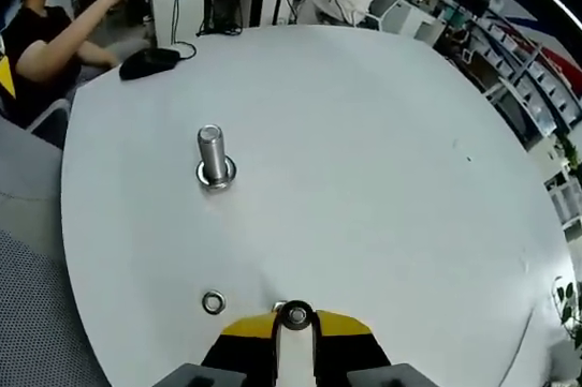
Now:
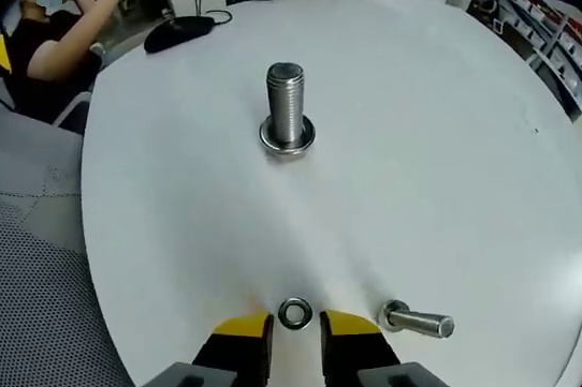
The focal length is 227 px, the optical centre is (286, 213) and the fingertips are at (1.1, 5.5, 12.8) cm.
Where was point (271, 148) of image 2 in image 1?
[203, 183]
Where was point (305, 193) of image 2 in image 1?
[226, 217]
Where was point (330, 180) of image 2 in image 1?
[245, 208]
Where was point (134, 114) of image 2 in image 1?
[107, 139]
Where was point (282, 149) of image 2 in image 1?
[212, 184]
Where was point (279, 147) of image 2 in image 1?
[210, 182]
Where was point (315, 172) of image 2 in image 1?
[236, 201]
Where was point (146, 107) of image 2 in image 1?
[116, 135]
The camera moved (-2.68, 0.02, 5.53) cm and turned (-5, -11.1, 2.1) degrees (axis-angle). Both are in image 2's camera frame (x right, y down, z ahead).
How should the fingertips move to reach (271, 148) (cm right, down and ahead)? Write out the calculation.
Match in image 1: (203, 183)
Lens distortion: too large to triangulate
Depth ≈ 14.0 cm
Right of the camera ≈ -1.0 cm
Down from the camera ≈ -4.2 cm
Offset = (right, down, depth) − fingertips = (-1.0, -4.2, 14.0) − (1.1, 5.5, 12.8) = (-2.1, -9.7, 1.2) cm
If I closed now, would that point be between the fingertips? no
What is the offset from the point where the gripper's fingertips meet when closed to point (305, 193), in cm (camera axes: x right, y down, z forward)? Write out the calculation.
Match in image 1: (226, 217)
Lens distortion: small
Without the rotation = (226, 217) rotated by (5, 11.1, -2.1) degrees = (271, 199)
Shift in x = 271 − 305 = -34 px
Pixels from centre = 271 − 286 = -15 px
Depth = (focal length × move right − pixels from centre × move ahead) / shift = (227 × (-2.68) − (-15) × 5.53) / (-34) = (-608.36 − (-82.95)) / (-34) = -525.41 / (-34) = 15.5 cm
Right of the camera = (x − centre x) × depth / focal length = (305 − 286) × 15.5 / 227 = 1.3 cm
Down from the camera = (y − centre y) × depth / focal length = (193 − 213) × 15.5 / 227 = -1.4 cm
Offset = (right, down, depth) − fingertips = (1.3, -1.4, 15.5) − (1.1, 5.5, 12.8) = (0.2, -6.9, 2.7) cm
If I closed now, would that point be between the fingertips? no
